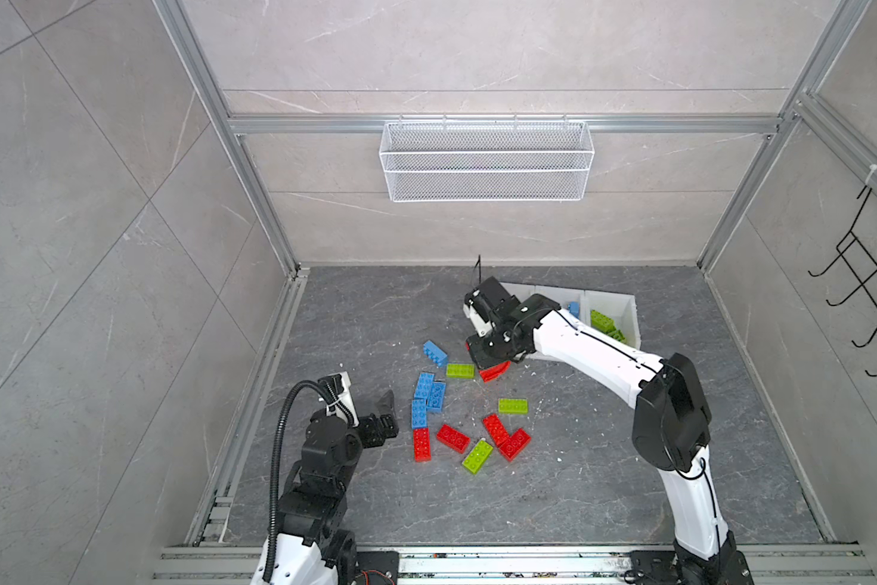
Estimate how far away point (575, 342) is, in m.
0.60
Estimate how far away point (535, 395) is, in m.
0.97
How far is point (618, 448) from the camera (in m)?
0.90
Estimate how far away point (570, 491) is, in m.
0.85
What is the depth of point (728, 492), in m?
0.84
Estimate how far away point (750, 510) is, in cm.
82.9
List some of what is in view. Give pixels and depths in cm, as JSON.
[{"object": "red lego brick small", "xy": [455, 439], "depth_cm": 89.1}, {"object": "black corrugated cable hose", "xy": [312, 383], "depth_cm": 62.6}, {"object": "red lego brick upright", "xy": [422, 439], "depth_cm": 89.4}, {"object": "red lego brick", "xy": [514, 443], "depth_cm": 88.7}, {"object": "blue lego brick", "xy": [420, 405], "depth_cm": 93.9}, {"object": "blue lego brick", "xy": [437, 355], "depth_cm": 101.1}]
